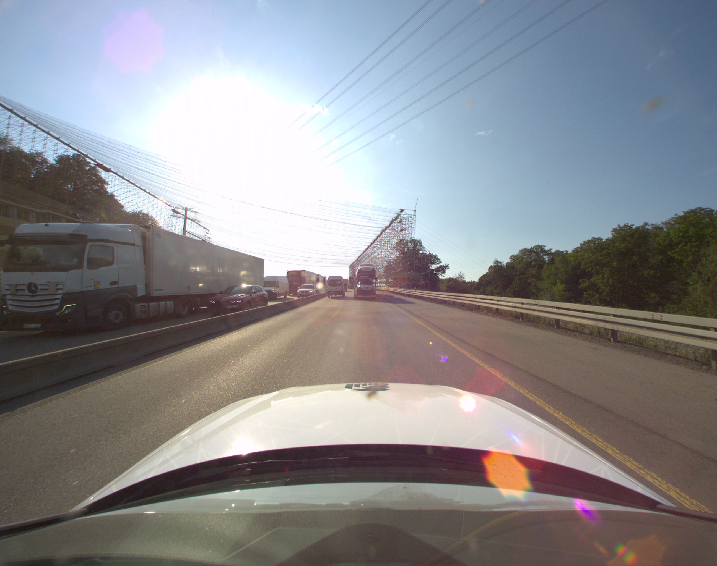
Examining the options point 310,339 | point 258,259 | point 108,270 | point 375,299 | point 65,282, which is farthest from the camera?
point 375,299

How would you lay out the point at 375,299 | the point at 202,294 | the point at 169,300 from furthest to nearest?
the point at 375,299 → the point at 202,294 → the point at 169,300

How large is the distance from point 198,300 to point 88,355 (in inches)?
429

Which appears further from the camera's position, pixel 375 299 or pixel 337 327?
pixel 375 299

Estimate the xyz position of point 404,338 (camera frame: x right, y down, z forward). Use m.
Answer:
(1.16, 1.58, 7.53)

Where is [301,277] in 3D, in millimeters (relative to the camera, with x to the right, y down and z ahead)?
(-9485, -672, 41058)

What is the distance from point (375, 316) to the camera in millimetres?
12837

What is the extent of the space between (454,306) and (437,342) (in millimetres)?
11190

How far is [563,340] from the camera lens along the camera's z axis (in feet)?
22.9

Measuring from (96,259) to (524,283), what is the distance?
77543mm

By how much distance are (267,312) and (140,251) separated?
18.6ft

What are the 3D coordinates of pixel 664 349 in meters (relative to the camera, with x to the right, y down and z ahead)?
(7.04, 1.56, 6.27)

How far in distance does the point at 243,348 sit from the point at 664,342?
32.9 ft

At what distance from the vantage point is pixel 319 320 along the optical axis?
38.0 ft

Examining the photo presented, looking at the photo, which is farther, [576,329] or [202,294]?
[202,294]

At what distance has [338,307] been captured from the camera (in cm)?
1830

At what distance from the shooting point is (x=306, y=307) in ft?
61.3

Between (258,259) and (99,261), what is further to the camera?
(258,259)

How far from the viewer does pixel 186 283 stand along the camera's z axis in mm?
13325

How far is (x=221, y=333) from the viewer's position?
8690mm

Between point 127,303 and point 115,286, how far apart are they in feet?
3.09

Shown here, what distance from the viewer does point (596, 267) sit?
5317 cm

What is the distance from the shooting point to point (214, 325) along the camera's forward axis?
880 cm
